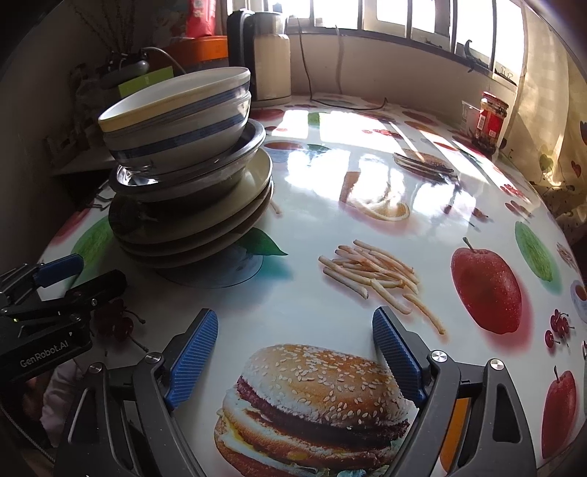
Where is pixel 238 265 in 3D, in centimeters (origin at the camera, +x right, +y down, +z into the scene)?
(-3.6, 1.1, 14.6)

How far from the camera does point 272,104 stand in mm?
423

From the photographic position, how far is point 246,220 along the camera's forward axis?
0.492ft

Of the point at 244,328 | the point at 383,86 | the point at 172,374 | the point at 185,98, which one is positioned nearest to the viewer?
the point at 172,374

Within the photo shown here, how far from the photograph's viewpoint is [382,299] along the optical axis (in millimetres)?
126

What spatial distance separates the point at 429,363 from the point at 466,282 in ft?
0.331

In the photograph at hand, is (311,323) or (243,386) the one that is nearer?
(243,386)

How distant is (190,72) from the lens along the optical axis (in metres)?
0.429

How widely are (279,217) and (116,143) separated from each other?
13.1 cm

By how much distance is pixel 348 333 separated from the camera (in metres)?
0.114

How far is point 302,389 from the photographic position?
9.4 cm

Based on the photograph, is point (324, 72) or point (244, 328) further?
point (324, 72)

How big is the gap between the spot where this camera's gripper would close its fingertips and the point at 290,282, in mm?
18

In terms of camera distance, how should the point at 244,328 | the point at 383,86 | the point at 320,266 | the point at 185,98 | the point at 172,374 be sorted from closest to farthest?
the point at 172,374 → the point at 185,98 → the point at 244,328 → the point at 320,266 → the point at 383,86

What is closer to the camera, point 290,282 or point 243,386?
point 243,386

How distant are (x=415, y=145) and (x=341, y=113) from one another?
17.0cm

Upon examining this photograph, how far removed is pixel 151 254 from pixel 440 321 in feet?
0.613

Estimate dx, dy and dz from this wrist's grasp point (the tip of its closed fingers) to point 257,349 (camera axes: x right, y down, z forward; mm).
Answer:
(-20, 16, -20)

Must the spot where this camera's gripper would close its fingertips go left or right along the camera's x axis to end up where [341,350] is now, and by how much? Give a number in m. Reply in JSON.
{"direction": "right", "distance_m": 0.024}

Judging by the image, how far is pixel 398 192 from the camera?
0.649 ft

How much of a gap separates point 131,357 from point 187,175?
0.117 meters

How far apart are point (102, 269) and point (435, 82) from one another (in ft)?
2.647

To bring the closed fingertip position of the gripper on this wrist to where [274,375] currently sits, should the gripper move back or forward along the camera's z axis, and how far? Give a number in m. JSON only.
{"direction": "back", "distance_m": 0.030}

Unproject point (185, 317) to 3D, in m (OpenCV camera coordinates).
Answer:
(-0.066, 0.041, 0.121)

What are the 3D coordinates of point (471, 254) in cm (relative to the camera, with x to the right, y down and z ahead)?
(15.0, 0.5, 14.5)

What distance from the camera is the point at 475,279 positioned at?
13.0 centimetres

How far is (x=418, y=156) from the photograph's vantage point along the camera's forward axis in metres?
0.257
